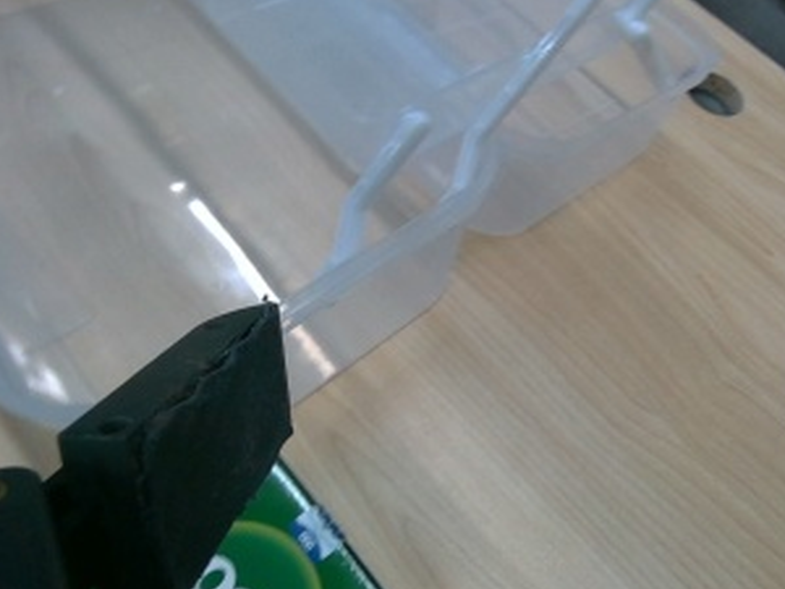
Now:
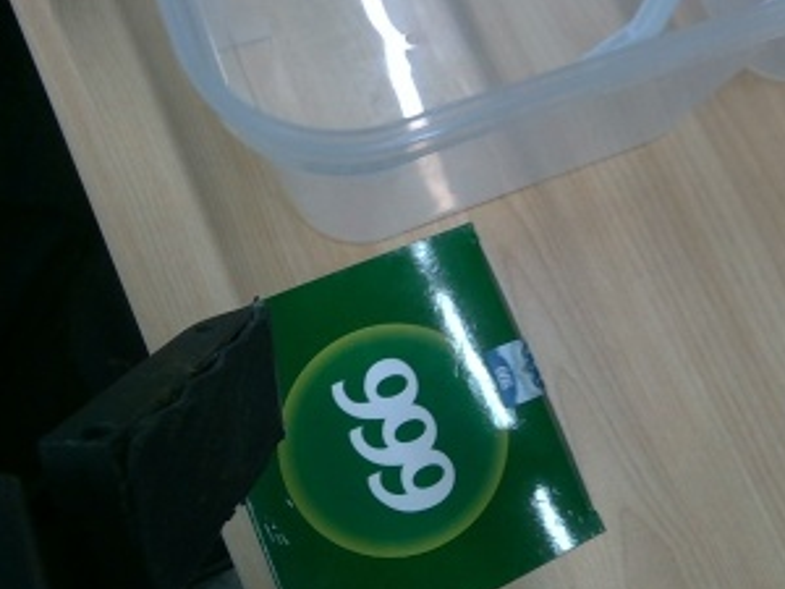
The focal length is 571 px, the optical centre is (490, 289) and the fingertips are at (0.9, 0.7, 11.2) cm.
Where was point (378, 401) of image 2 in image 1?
out of view
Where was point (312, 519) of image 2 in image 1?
out of view
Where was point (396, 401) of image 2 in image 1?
out of view
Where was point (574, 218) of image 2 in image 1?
[383, 387]
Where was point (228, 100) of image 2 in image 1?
[29, 399]
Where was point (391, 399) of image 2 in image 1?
out of view
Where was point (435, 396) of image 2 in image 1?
[253, 576]
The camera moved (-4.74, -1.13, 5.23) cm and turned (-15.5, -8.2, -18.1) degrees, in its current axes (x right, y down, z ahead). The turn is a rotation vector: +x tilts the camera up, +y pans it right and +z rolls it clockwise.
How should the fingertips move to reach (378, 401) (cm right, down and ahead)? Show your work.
Same point in image 1: out of view, so can't triangulate
Estimated depth ≈ 13.7 cm
Right of the camera = (x − centre x) × depth / focal length = (378 − 490) × 13.7 / 571 = -2.7 cm
Down from the camera = (y − centre y) × depth / focal length = (401 − 289) × 13.7 / 571 = 2.7 cm
Offset = (right, down, depth) − fingertips = (-2.7, 2.7, 13.7) − (0.9, 0.7, 11.2) = (-3.6, 2.0, 2.5) cm
Would closing now pinch that exact spot? no
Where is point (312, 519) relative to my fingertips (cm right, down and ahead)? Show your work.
Same point in image 1: out of view, so can't triangulate
Estimated depth ≈ 13.1 cm
Right of the camera = (x − centre x) × depth / focal length = (312 − 490) × 13.1 / 571 = -4.1 cm
Down from the camera = (y − centre y) × depth / focal length = (519 − 289) × 13.1 / 571 = 5.3 cm
Offset = (right, down, depth) − fingertips = (-4.1, 5.3, 13.1) − (0.9, 0.7, 11.2) = (-5.0, 4.6, 1.9) cm
Would closing now pinch that exact spot? no
